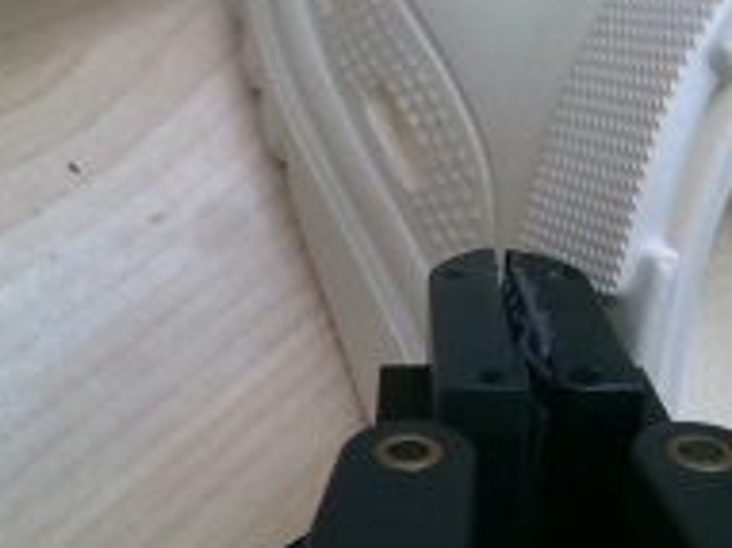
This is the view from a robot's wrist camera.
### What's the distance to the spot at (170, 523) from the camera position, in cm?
That's 14.2 cm.

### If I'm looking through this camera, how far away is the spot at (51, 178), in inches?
Roughly 6.1 in from the viewpoint.

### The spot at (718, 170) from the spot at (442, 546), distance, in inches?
It comes to 2.2 in.

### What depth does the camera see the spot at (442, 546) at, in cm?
Its depth is about 6.2 cm.

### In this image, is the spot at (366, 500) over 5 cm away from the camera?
yes

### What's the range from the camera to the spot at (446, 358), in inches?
I'd estimate 3.3 in.

